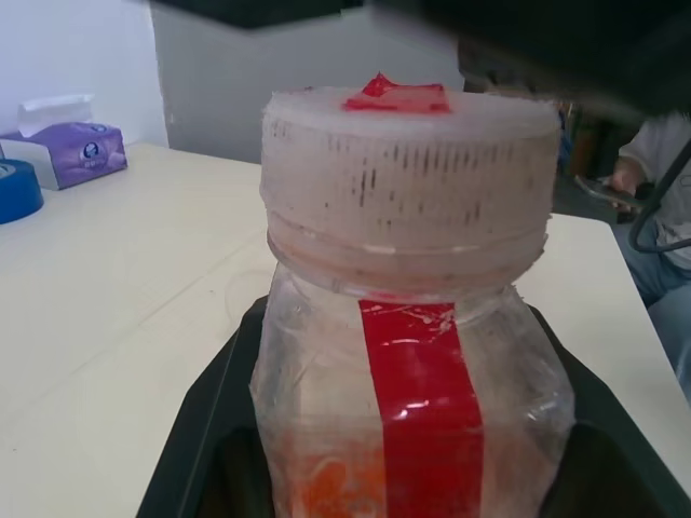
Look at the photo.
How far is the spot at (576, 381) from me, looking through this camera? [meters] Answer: 0.068 m
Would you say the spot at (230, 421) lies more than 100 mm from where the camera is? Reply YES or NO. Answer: NO
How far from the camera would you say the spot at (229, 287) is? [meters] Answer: 0.372 m
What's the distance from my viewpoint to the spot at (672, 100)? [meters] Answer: 0.067 m
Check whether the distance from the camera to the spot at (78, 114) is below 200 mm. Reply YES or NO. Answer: NO
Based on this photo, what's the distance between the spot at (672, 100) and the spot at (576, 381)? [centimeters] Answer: 4.7 cm
